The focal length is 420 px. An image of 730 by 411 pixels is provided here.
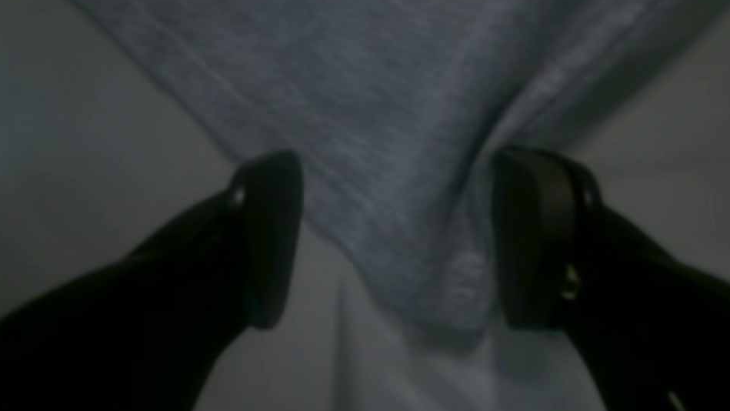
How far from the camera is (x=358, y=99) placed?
16.1 cm

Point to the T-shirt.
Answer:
[441,279]

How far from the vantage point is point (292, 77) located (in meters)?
0.171

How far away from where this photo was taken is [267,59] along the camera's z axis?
176mm

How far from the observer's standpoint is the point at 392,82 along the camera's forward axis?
0.154m

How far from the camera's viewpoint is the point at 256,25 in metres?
0.178
